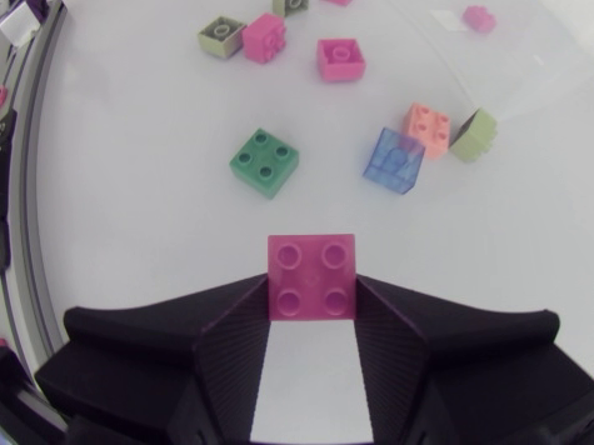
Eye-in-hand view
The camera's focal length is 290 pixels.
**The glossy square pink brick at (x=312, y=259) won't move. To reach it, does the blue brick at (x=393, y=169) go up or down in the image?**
Down.

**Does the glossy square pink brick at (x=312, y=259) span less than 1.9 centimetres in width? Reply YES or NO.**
NO.

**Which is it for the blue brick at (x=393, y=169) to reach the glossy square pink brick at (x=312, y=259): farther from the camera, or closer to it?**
Closer.

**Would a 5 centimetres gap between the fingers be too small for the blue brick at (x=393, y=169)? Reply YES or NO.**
NO.

